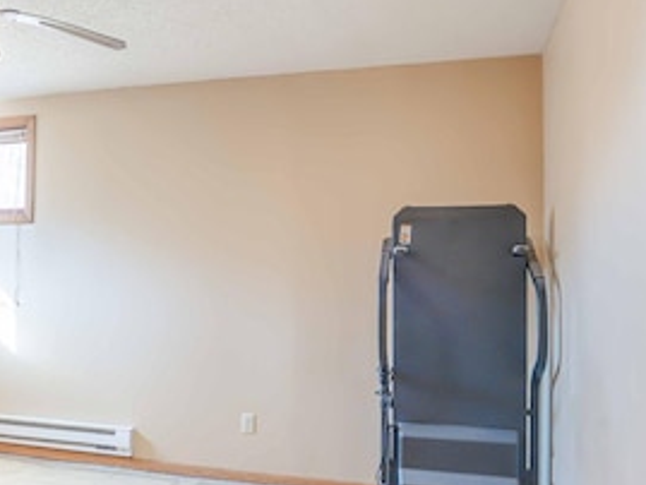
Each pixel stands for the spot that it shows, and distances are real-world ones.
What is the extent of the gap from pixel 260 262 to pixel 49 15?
6.08 ft

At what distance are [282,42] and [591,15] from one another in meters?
1.48

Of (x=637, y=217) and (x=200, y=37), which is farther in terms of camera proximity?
(x=200, y=37)

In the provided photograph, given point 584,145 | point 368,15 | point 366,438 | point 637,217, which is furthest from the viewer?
point 366,438

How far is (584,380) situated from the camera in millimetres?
2820

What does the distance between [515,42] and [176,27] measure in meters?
1.69

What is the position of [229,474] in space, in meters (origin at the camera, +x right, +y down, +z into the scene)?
(-0.56, 1.39, 4.26)

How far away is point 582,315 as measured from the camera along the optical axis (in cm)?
293

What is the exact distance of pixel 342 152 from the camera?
14.2 feet

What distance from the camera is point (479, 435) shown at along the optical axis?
11.9 ft

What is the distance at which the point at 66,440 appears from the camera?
14.3 feet

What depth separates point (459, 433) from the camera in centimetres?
363

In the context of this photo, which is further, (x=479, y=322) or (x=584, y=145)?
(x=479, y=322)

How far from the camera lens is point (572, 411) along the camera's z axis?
121 inches

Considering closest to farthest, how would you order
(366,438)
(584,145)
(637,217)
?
(637,217) → (584,145) → (366,438)

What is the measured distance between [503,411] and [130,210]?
2400 mm

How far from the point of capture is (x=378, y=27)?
12.0 feet

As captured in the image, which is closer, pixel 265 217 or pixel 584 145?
pixel 584 145

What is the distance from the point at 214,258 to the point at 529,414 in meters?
1.89

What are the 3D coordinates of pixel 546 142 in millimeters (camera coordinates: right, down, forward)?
(1065, -487, 4067)

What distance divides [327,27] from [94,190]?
1.83 metres

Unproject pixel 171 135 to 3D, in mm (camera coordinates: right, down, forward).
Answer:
(-946, -661, 4460)

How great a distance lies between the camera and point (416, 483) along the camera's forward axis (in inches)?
143
